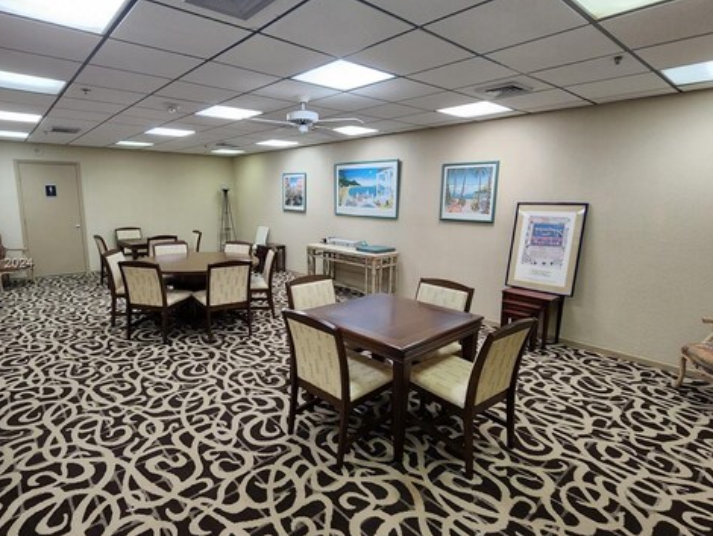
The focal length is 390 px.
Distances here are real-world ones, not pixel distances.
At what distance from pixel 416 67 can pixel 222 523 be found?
3.13 metres

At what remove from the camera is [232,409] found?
2.92m

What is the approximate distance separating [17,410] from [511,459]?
138 inches

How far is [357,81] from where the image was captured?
3.25 meters

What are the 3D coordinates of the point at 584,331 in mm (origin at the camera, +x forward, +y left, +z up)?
(4486, -2449, -692)

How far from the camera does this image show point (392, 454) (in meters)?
2.55

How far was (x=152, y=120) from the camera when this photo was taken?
15.4 feet

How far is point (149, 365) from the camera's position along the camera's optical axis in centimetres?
355

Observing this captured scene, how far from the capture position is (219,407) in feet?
9.60

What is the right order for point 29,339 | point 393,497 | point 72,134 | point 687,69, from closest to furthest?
1. point 393,497
2. point 687,69
3. point 29,339
4. point 72,134

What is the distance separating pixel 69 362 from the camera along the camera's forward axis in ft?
11.5

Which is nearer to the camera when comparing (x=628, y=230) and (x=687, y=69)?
(x=687, y=69)

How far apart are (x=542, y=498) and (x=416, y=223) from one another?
4067mm

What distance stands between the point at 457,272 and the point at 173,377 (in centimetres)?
377

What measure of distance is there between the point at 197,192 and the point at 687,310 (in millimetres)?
8635

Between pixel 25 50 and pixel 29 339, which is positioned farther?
pixel 29 339

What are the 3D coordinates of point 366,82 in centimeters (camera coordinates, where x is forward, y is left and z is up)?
(328, -6, 155)

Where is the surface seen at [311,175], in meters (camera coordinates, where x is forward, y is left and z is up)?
(7.35, 0.90, 1.76)

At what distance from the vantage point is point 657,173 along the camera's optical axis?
392cm

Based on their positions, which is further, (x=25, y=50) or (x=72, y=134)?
(x=72, y=134)

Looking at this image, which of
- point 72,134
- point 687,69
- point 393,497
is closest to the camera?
point 393,497

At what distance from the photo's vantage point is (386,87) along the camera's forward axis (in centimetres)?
340

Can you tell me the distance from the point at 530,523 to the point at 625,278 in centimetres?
302
